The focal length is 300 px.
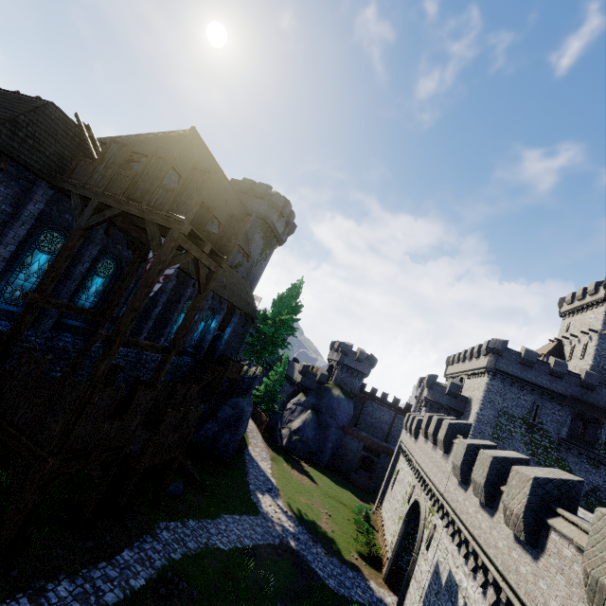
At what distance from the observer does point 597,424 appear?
107ft

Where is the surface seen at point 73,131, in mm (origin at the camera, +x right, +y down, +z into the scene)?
(-10272, -7688, 13555)

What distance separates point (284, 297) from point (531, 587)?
27.8 meters

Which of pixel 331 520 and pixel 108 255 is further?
pixel 331 520

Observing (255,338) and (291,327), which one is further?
(291,327)

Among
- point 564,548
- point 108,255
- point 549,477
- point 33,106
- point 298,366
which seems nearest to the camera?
point 564,548

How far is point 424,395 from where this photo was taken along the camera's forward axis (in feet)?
141

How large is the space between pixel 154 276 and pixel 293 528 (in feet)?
75.2

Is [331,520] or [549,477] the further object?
[331,520]

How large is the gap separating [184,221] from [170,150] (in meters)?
15.1

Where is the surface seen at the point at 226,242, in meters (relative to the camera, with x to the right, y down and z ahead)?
(-3.35, -2.64, 13.33)

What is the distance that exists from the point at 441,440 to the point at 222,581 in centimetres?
1369

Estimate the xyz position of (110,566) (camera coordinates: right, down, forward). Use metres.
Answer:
(-6.72, 9.20, 10.57)

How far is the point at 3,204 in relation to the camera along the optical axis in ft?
37.1

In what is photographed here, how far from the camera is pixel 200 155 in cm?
2559

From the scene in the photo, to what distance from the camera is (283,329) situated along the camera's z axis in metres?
31.6

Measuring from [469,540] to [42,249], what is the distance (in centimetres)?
2151

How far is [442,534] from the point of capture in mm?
15828

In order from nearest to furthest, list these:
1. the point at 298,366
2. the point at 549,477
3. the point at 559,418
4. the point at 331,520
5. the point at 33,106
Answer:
the point at 549,477
the point at 33,106
the point at 331,520
the point at 559,418
the point at 298,366

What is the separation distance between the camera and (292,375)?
54.5 m

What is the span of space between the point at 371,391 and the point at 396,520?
27200 millimetres

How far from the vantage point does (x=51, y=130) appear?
40.8 ft

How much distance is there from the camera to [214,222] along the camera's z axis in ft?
86.0
